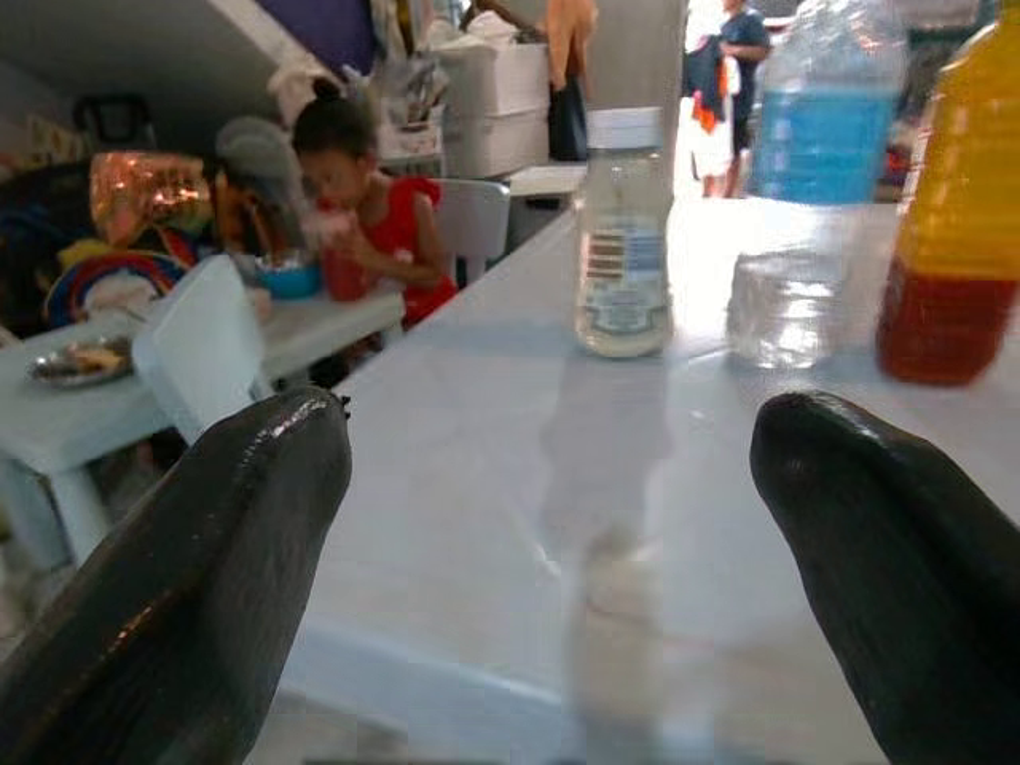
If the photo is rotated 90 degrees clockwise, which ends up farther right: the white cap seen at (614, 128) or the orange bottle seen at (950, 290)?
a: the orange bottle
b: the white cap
b
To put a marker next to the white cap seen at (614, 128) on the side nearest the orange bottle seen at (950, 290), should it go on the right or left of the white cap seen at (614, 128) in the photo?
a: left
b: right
b
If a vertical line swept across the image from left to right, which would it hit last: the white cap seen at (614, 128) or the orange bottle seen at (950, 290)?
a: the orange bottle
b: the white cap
a
